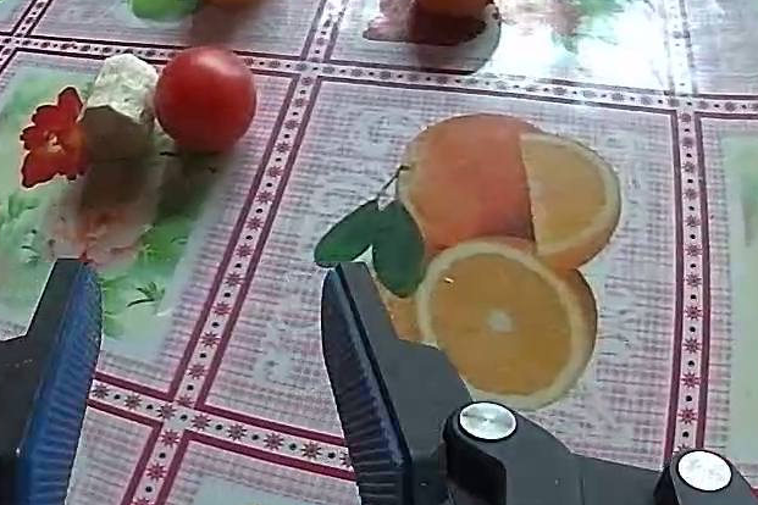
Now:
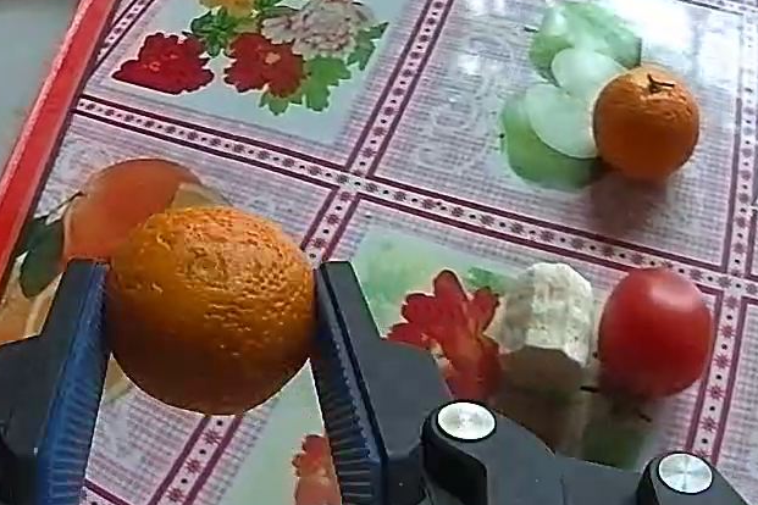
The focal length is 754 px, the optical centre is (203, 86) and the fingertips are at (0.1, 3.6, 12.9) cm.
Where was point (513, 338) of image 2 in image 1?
[86, 112]
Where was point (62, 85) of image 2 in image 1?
out of view
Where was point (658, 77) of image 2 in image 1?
out of view
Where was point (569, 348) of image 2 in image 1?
[116, 105]
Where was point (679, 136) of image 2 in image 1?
out of view
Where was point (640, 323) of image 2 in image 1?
[180, 90]
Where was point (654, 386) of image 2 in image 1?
[207, 140]
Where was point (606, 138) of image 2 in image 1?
out of view
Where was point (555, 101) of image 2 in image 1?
out of view
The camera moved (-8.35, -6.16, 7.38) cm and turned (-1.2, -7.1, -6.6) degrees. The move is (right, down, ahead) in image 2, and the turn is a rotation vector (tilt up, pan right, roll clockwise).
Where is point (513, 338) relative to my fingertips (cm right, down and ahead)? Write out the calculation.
Same point in image 1: (86, 112)
Lens distortion: too large to triangulate
Estimated depth ≈ 16.4 cm
Right of the camera ≈ 7.5 cm
Down from the camera ≈ 6.1 cm
Offset = (right, down, depth) - fingertips = (7.5, 6.1, 16.4) - (0.1, 3.6, 12.9) = (7.4, 2.5, 3.5) cm
Is that point where the fingertips would close? no
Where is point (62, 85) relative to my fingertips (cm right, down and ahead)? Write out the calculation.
Same point in image 1: out of view, so can't triangulate
Estimated depth ≈ 26.6 cm
Right of the camera = (x - centre x) × depth / focal length = (62 - 203) × 26.6 / 754 = -5.0 cm
Down from the camera = (y - centre y) × depth / focal length = (85 - 86) × 26.6 / 754 = 0.0 cm
Offset = (right, down, depth) - fingertips = (-5.0, 0.0, 26.6) - (0.1, 3.6, 12.9) = (-5.1, -3.6, 13.7) cm
Is that point where the fingertips would close? no
